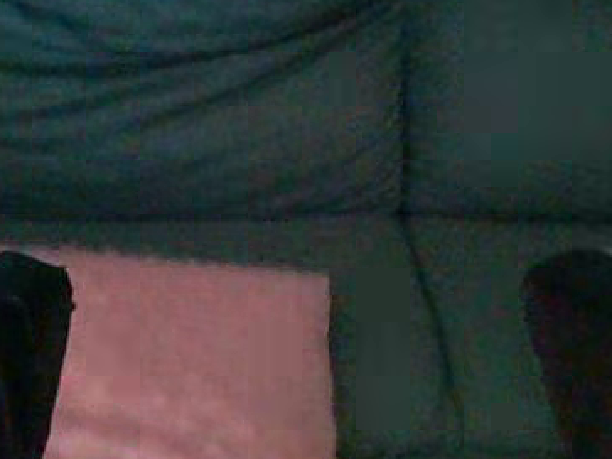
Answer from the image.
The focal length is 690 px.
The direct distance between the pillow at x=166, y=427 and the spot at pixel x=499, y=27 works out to nineteen inches.
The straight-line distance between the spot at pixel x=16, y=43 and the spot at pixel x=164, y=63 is five inches.
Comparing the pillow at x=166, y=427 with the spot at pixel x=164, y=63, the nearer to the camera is the pillow at x=166, y=427.
